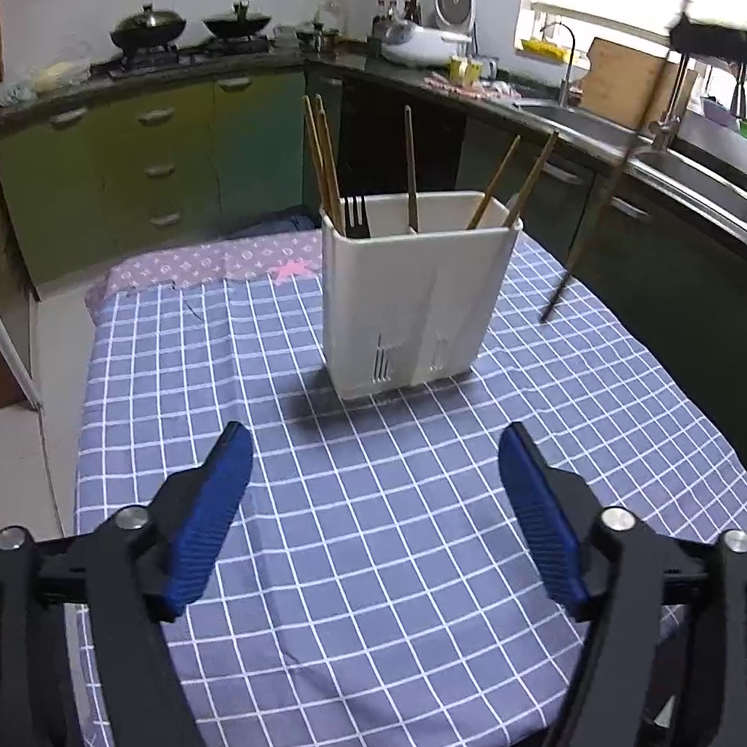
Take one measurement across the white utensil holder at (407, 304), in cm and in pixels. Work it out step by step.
True size ≈ 16.2 cm
Edge pixels: (419, 195), (427, 381)
Apparent size = sqrt((427 - 419)^2 + (381 - 195)^2) = 186 px
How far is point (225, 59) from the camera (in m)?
1.463
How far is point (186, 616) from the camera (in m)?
0.223
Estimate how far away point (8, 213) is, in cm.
125.6
